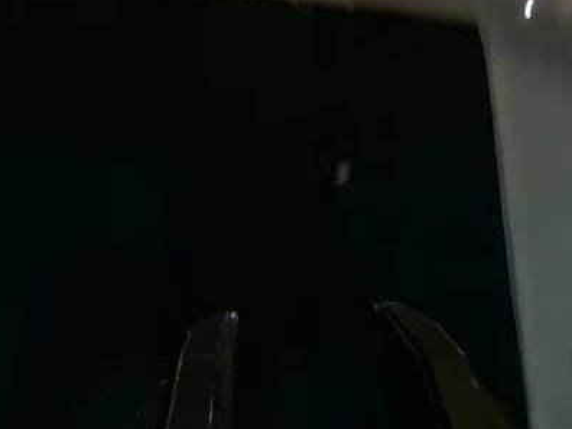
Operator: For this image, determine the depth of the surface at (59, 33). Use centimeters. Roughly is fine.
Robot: It's 90 cm away.
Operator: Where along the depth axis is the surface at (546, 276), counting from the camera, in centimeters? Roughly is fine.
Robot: 79 cm.
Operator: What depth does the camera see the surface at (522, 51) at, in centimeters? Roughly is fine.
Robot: 98 cm or so.
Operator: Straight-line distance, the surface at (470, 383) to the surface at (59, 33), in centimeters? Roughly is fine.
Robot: About 94 cm apart.
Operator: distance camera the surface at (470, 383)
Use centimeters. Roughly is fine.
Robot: 8 cm from the camera.
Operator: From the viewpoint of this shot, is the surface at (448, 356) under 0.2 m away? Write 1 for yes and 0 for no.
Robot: 1
